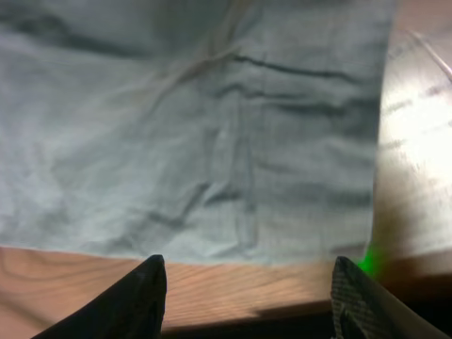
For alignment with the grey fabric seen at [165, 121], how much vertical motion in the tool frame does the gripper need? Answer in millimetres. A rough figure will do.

According to the wrist camera, the grey fabric seen at [165, 121] sits relative to the claw's center line at 32 mm up.

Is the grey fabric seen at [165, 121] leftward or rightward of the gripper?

Measured against the claw, the grey fabric seen at [165, 121] lies left.

